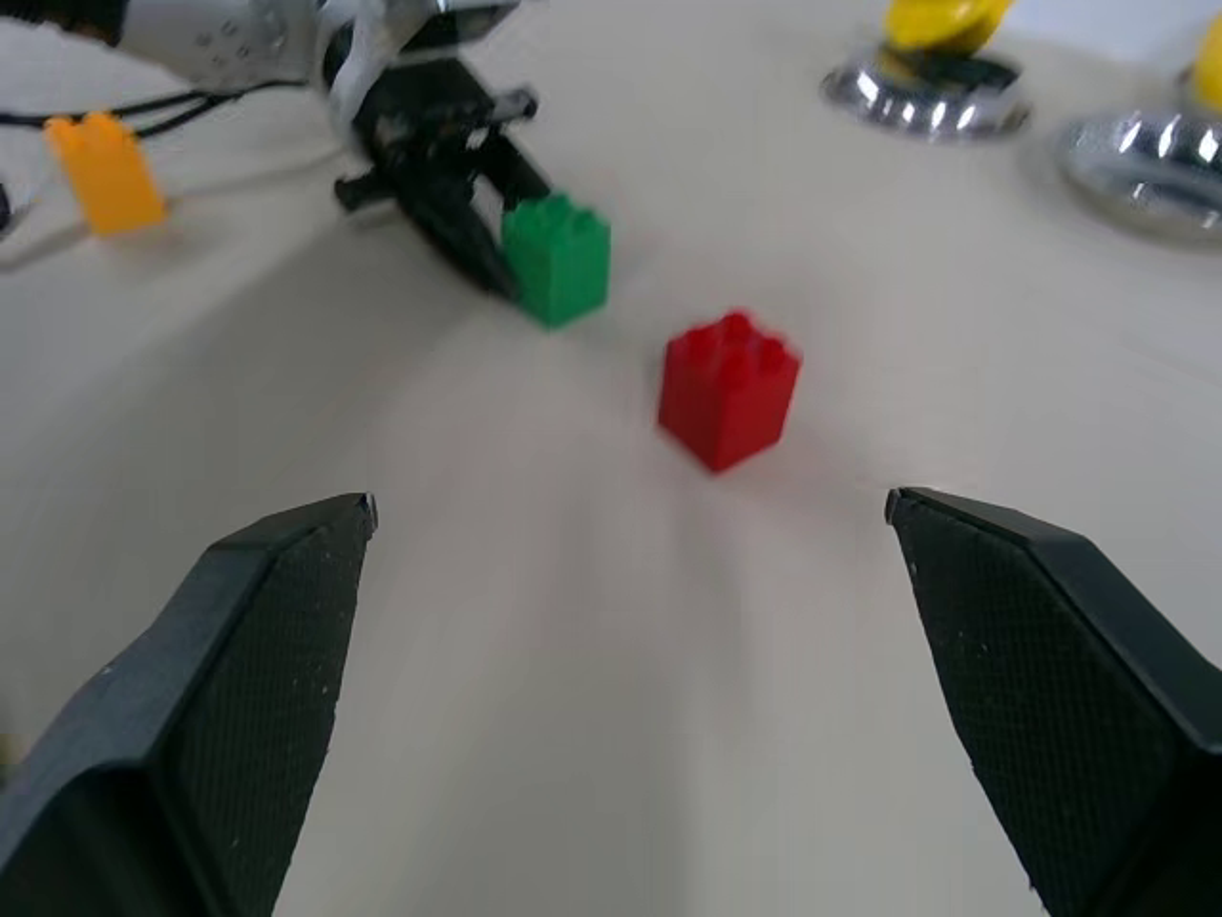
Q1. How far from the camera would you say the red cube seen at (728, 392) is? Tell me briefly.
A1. The distance between the lens and the red cube seen at (728, 392) is 23.1 cm.

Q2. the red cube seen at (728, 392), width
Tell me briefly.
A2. The span of the red cube seen at (728, 392) from edge to edge is 4.9 cm.

